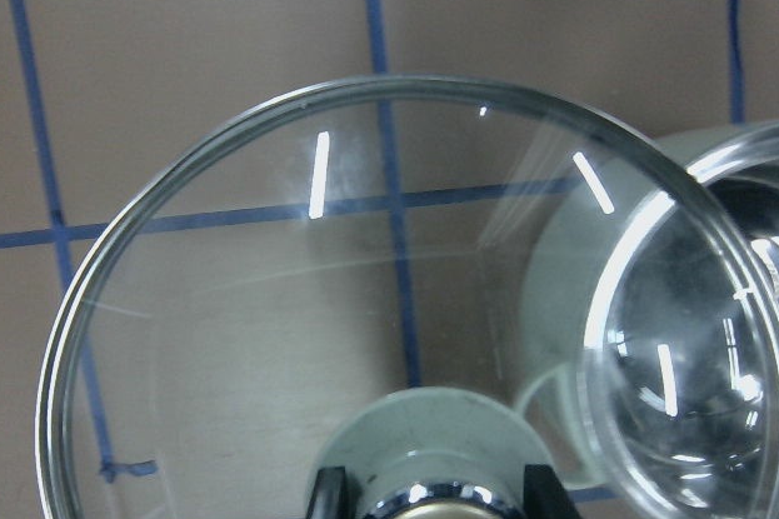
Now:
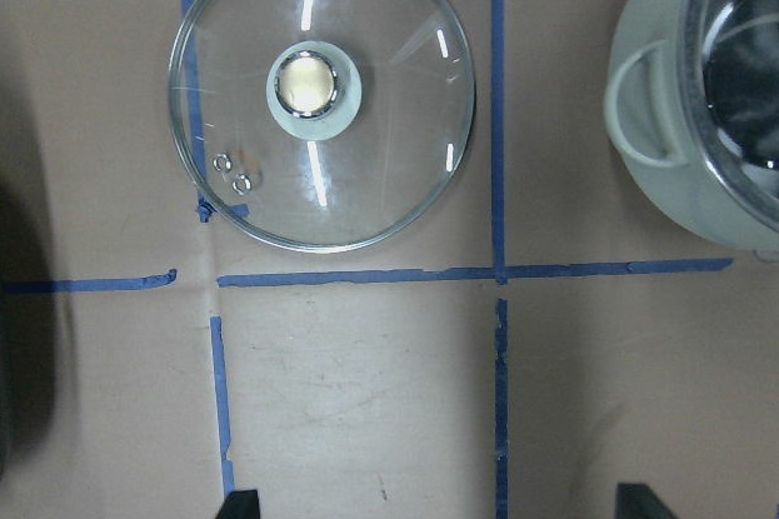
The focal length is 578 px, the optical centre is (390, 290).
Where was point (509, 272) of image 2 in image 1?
hidden
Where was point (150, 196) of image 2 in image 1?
hidden
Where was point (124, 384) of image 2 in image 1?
out of view
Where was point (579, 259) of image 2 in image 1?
hidden
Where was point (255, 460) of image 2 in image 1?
out of view
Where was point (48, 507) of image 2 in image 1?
out of view
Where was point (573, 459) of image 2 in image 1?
out of view
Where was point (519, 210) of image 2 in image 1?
hidden
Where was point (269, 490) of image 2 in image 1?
out of view
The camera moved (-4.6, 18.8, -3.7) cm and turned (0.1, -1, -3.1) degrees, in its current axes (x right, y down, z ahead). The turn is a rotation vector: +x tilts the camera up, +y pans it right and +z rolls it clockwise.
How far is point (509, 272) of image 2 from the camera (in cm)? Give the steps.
Same point in image 1: hidden, so can't triangulate
Depth: about 48.4 cm
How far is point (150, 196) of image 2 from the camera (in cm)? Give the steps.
Same point in image 1: hidden, so can't triangulate
Depth: about 47.8 cm
